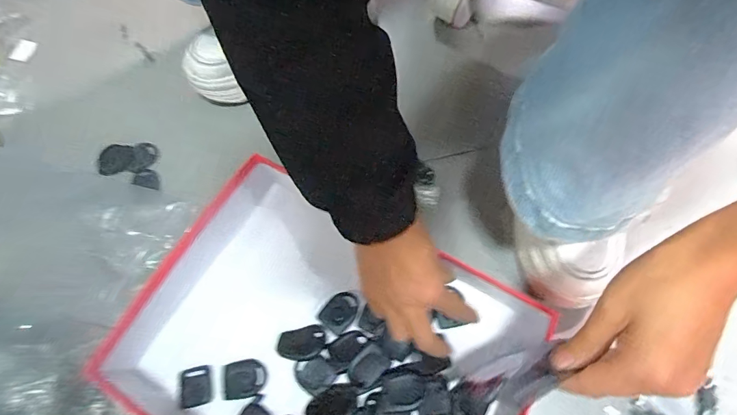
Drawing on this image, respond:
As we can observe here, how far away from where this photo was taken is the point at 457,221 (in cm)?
42.9

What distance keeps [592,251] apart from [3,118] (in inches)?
26.96

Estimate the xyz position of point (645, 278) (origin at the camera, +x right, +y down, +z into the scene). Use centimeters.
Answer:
(15.6, 4.0, 21.3)

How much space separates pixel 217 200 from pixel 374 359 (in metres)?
0.21

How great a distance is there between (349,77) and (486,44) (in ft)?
1.11

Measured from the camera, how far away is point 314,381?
0.37 m

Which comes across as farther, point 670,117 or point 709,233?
point 709,233

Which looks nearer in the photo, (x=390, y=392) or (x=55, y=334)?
(x=390, y=392)

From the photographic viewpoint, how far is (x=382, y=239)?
11.75 inches

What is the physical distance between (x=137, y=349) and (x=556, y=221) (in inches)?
15.27

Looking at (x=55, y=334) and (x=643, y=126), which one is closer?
(x=643, y=126)

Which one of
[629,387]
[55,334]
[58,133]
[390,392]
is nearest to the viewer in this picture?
[629,387]

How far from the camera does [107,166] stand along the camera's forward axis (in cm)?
48.0

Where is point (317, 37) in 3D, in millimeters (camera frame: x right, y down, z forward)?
(-31, -108, 254)

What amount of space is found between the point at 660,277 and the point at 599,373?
0.06 metres

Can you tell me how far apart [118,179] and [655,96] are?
1.684 feet

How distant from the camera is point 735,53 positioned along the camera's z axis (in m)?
0.14

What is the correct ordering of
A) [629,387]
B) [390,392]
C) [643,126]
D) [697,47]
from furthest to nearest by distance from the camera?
[390,392], [629,387], [643,126], [697,47]

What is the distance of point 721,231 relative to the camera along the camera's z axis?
0.20m

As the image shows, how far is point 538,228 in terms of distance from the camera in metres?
0.28

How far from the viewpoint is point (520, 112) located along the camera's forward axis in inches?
11.90

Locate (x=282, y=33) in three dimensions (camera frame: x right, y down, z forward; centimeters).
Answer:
(-5.2, -10.8, 24.9)

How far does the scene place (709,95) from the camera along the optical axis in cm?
15.4
